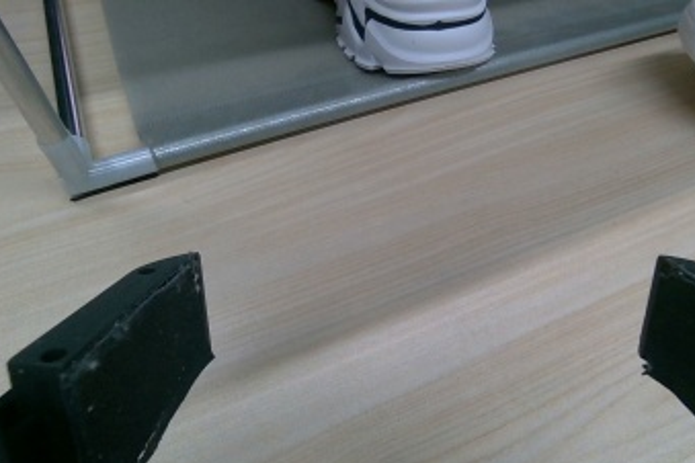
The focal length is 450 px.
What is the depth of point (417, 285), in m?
0.171
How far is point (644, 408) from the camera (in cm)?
14.9
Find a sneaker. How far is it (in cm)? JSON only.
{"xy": [402, 35], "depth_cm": 21.7}
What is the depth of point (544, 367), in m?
0.155
